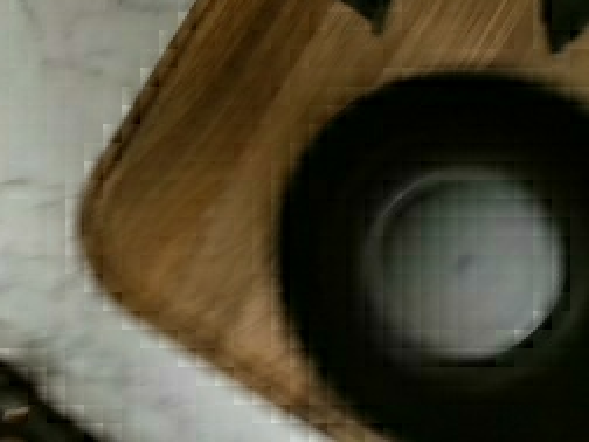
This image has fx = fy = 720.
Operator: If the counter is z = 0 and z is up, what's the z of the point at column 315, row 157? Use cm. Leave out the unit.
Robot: 7
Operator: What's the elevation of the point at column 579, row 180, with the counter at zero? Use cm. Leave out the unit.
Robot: 4
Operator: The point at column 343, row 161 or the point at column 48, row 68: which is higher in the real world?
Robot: point at column 343, row 161
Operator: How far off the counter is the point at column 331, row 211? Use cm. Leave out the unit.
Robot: 4
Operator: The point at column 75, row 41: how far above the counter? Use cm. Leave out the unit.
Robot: 0
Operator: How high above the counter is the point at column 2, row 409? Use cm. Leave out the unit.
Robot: 9
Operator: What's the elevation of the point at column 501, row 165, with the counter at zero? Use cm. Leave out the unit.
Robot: 2
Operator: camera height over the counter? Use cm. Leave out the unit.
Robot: 38
